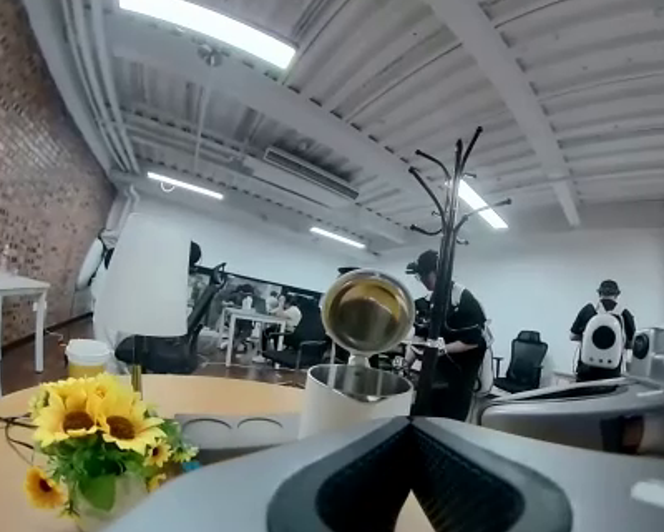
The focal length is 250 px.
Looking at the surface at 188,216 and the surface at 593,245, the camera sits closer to the surface at 593,245.
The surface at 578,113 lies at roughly 1.31 m from the camera.
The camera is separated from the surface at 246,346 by 4.38 m.
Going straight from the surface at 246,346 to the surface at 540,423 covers 4.78 m.
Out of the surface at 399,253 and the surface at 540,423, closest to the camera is the surface at 540,423.
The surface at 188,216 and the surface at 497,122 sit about 4.75 m from each other.
